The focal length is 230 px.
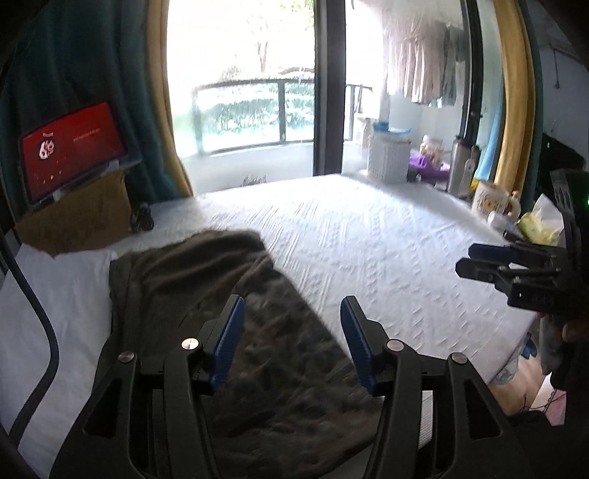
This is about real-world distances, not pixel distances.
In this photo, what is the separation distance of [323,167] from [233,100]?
1.068ft

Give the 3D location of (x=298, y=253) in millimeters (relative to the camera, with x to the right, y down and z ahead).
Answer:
(8, 13, 330)

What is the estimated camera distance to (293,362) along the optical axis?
0.180 m

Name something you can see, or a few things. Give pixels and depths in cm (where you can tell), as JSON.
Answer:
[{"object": "white bed", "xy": [387, 251], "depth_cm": 33.0}, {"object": "brown cloth", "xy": [276, 344], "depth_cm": 18.8}, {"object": "white pillow", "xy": [55, 302]}]

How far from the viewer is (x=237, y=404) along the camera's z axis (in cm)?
14.0

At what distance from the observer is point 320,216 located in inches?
16.57

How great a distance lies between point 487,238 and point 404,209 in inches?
7.98

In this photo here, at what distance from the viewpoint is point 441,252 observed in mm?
321

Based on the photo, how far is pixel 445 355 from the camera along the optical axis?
0.591 ft

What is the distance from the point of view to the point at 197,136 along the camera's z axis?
49.3 centimetres

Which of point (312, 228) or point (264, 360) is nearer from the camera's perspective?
point (264, 360)

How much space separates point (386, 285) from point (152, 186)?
0.510 metres

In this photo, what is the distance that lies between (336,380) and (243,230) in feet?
0.805

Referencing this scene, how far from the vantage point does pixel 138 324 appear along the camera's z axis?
18.4 centimetres

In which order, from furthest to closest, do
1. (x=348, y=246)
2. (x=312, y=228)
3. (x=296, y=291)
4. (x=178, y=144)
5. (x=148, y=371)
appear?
1. (x=178, y=144)
2. (x=312, y=228)
3. (x=348, y=246)
4. (x=296, y=291)
5. (x=148, y=371)

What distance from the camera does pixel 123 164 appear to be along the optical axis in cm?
32.4

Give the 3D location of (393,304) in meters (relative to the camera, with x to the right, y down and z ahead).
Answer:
(0.119, 0.071, 0.245)

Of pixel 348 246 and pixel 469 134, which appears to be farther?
pixel 469 134
